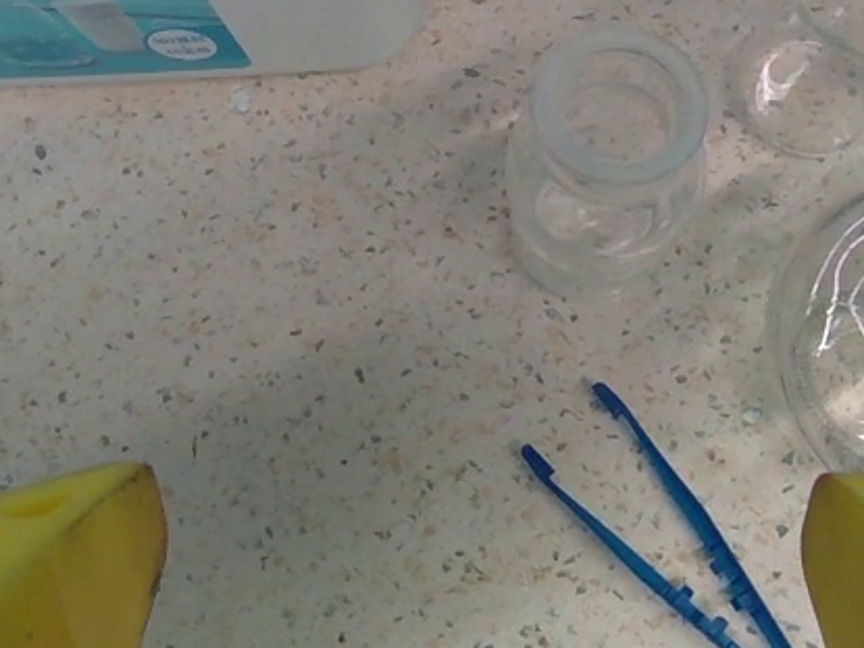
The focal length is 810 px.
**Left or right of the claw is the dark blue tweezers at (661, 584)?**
Hmm, right.

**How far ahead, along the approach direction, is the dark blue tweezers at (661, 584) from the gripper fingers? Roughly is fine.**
Looks like 0.07 m.

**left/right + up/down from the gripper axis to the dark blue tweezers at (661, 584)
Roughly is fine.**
Go 0.04 m right and 0.09 m down.

